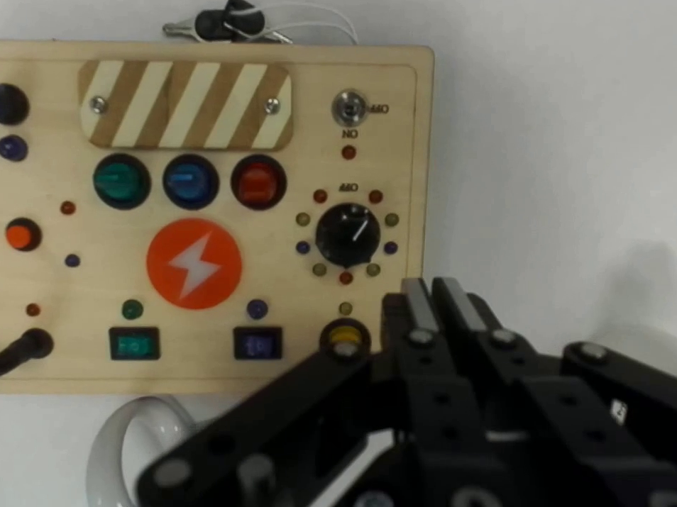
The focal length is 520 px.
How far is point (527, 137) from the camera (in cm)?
23.8
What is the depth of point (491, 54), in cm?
23.0
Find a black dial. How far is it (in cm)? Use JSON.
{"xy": [348, 235], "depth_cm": 20.6}
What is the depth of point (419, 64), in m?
0.20
